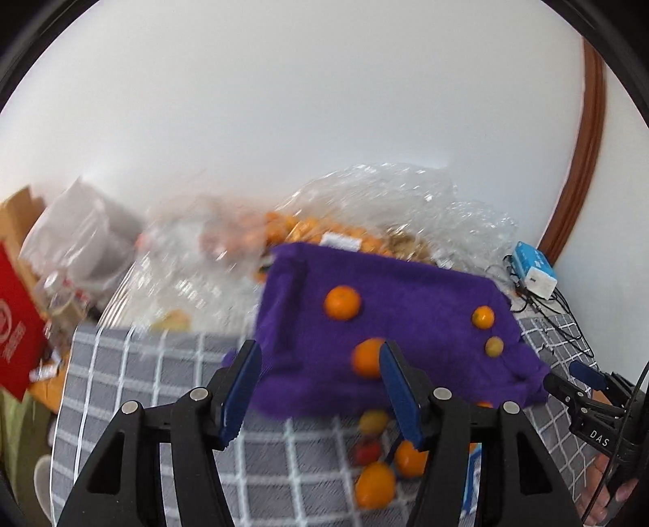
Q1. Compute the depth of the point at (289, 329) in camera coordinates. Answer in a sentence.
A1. I'd estimate 25 cm.

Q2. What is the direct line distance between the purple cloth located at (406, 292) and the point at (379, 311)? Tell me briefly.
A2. Roughly 6 cm in a straight line.

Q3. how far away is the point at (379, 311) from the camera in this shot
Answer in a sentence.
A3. It's about 31 cm away.

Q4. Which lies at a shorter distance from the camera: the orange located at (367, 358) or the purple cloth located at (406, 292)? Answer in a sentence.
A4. The nearer one is the orange.

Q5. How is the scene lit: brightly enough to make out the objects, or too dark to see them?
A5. The scene is lit brightly enough to make out the objects clearly.

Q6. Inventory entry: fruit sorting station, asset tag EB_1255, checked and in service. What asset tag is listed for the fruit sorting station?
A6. EB_1255

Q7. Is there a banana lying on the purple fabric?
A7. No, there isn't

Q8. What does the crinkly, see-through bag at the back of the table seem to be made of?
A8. Clear plastic

